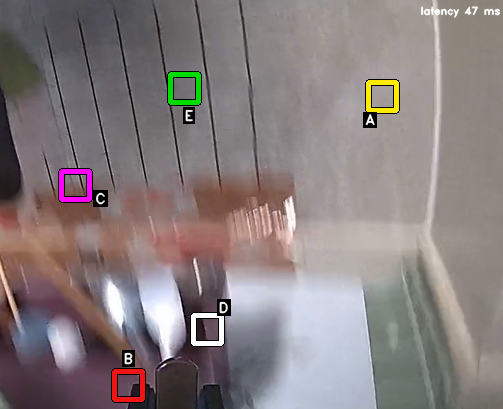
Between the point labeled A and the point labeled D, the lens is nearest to the point labeled D.
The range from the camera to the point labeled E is 419 mm.
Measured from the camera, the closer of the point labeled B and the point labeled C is the point labeled B.
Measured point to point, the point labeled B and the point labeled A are 339 mm apart.
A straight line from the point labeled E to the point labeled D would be 256 mm long.
